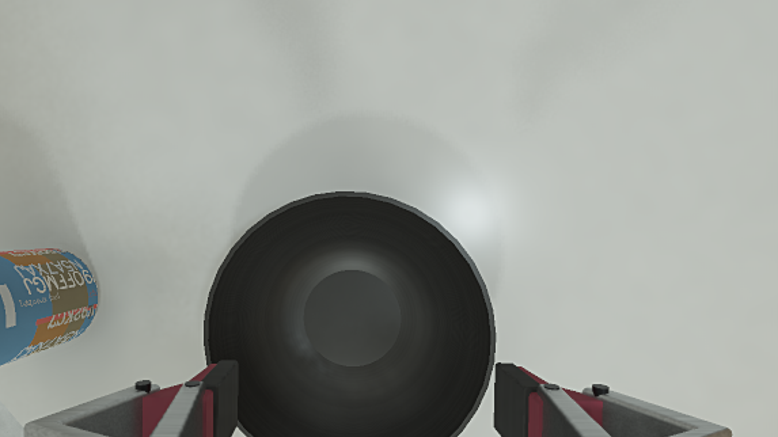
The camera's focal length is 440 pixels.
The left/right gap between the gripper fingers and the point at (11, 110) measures 0.266 m left.
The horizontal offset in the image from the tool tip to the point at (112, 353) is 0.189 m left.
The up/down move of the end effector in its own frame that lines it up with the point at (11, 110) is 0.156 m up.
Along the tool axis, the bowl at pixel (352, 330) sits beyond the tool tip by 0.158 m.
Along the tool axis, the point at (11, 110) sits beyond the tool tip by 0.184 m.
